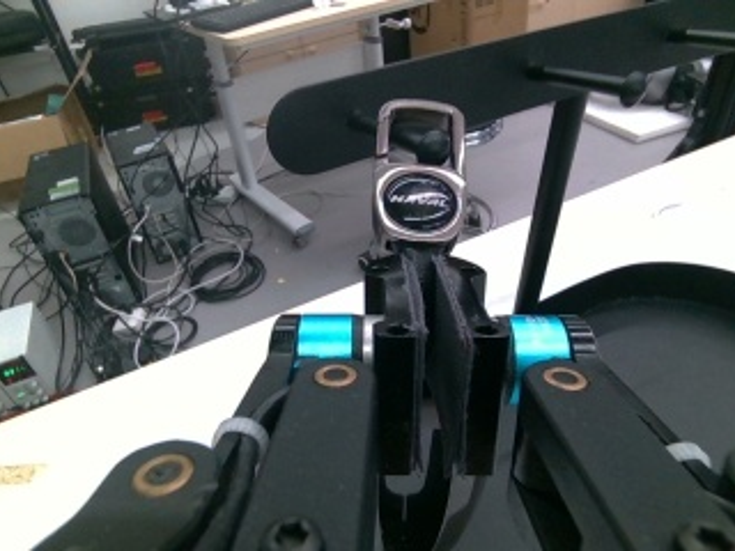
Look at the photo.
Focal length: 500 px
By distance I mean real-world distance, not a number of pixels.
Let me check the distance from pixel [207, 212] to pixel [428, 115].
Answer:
1.80 m.
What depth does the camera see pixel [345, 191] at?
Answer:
1.86 m.
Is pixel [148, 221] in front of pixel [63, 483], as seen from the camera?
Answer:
No.
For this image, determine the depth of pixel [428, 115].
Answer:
0.14 m.
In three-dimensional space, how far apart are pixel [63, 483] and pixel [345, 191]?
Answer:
1.65 m.
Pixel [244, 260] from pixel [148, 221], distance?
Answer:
0.30 m.
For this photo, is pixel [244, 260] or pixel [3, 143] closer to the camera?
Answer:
Pixel [244, 260].
